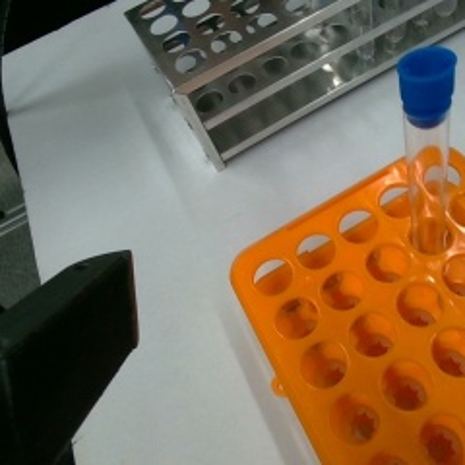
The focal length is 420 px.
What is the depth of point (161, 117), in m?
0.335
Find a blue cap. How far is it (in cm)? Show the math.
Position in the image: (427, 62)
Edges: (427, 47), (427, 126)
Span in pixels = 126 - 47 = 79 px
Actual span ≈ 2.2 cm
Distance = focal length · actual span / span in pixels = 420 · 2.2 / 79 = 11.7 cm
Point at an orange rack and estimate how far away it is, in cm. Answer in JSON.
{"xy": [419, 382], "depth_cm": 15.6}
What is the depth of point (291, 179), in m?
0.276
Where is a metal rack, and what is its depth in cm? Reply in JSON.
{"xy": [221, 35], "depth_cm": 24.8}
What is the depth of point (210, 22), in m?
0.258
